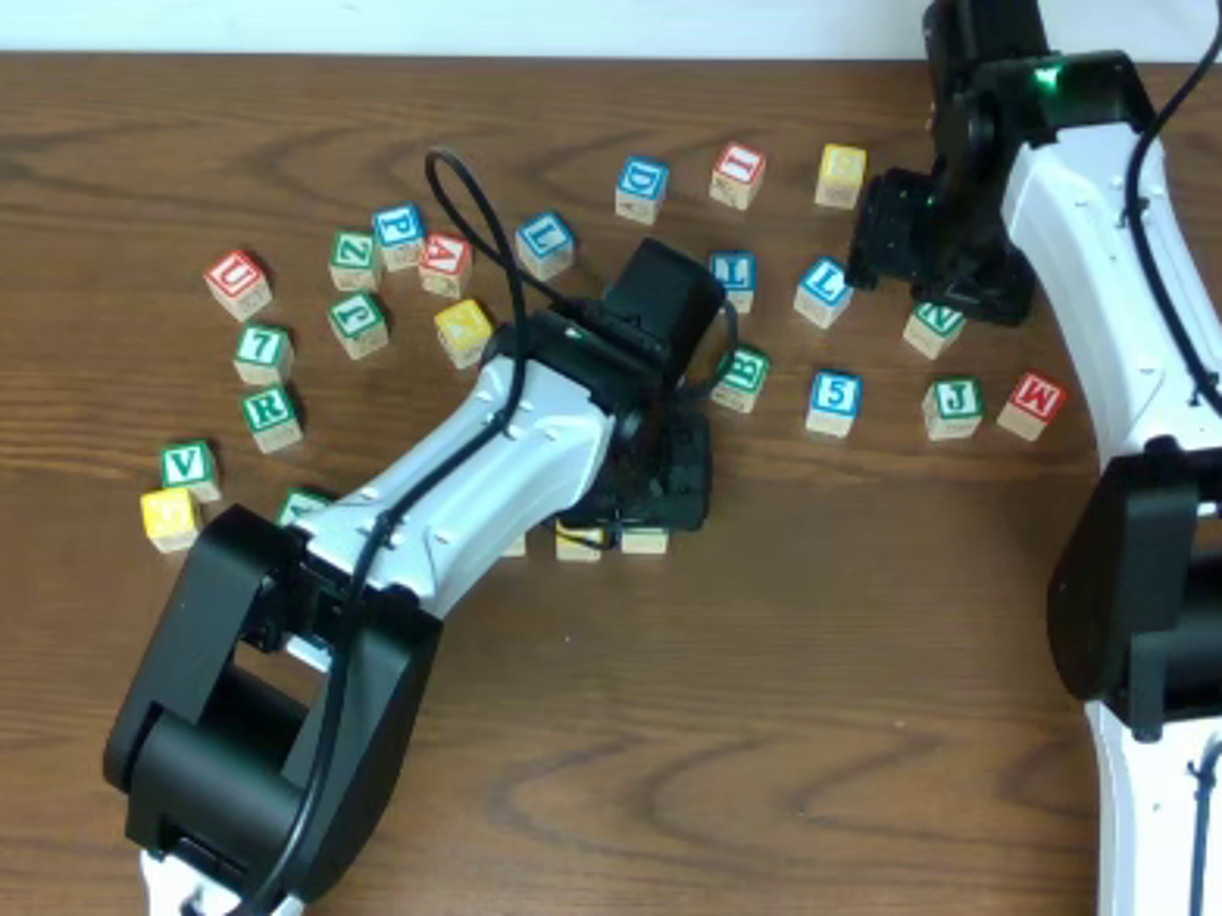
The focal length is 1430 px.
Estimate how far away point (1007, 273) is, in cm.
84.5
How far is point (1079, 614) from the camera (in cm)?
61.8
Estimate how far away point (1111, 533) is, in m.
0.57
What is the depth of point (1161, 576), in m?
0.57
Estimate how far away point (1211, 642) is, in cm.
59.5
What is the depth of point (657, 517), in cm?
82.7
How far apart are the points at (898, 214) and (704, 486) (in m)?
0.20
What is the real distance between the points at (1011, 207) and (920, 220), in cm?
15.1
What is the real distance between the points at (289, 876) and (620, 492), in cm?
34.0
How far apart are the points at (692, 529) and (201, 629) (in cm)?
39.5
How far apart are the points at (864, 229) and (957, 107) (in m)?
0.18
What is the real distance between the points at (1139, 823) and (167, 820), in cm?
41.5
